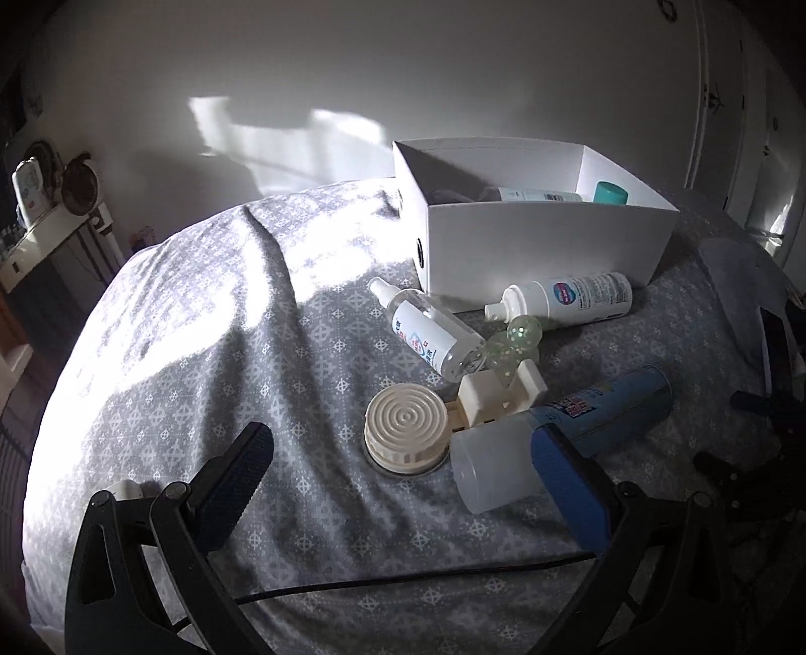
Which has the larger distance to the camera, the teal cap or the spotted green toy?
teal cap
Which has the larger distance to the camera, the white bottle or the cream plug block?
white bottle
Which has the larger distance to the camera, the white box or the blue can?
white box
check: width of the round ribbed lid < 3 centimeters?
No.
